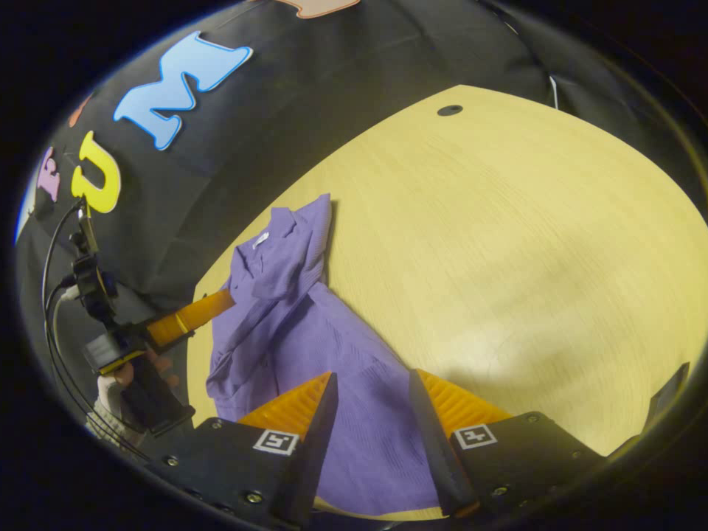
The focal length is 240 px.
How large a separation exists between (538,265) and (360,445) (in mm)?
246

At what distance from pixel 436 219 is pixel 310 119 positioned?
0.41 m

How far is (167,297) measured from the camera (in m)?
0.84

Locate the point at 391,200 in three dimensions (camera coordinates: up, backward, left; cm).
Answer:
(10.4, -31.6, -5.1)

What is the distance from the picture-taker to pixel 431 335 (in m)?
0.19

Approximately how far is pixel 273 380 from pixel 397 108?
67.1 cm

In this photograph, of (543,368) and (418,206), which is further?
(418,206)

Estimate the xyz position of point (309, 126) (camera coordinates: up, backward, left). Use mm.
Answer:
(362, -452, 108)

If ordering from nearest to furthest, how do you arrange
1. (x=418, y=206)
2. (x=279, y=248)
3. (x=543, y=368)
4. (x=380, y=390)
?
(x=543, y=368), (x=380, y=390), (x=418, y=206), (x=279, y=248)

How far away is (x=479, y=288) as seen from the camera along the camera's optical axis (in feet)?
0.61

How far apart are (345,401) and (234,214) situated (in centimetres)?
62.2

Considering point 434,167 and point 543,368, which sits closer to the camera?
point 543,368

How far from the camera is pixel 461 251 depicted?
0.21 m

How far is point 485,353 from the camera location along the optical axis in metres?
0.15

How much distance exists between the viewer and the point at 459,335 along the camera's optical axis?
17.6cm

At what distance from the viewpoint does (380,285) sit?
0.26 metres

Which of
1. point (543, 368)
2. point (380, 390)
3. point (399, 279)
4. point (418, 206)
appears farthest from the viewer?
point (418, 206)

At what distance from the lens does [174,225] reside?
1.883ft

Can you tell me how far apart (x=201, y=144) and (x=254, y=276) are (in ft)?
1.26

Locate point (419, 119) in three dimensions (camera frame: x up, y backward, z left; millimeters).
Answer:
(352, -396, -130)

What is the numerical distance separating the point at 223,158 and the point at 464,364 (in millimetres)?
635

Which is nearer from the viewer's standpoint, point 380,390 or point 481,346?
point 481,346

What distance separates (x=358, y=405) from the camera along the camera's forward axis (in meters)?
0.19
